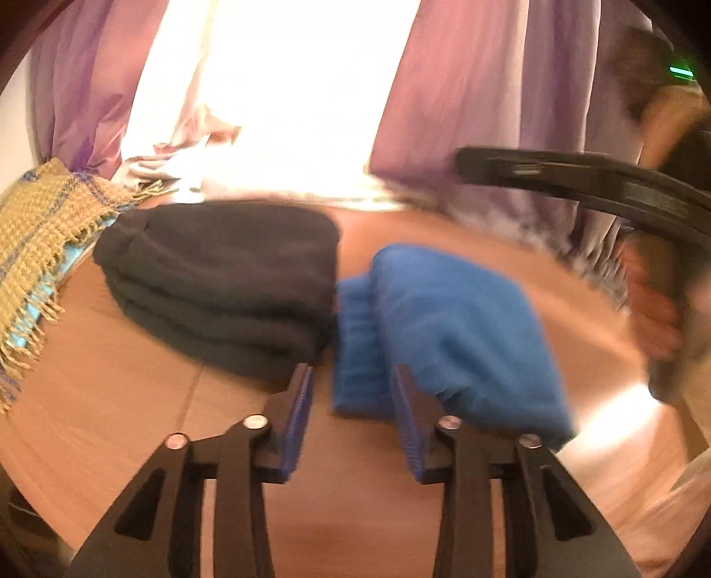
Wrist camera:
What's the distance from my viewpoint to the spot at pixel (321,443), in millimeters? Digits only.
185
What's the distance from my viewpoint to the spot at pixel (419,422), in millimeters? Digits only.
79
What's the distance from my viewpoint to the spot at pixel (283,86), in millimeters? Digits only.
325
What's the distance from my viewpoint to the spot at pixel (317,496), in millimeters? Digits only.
154
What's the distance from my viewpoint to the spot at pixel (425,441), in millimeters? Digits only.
72
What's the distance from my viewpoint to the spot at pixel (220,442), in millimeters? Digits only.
67
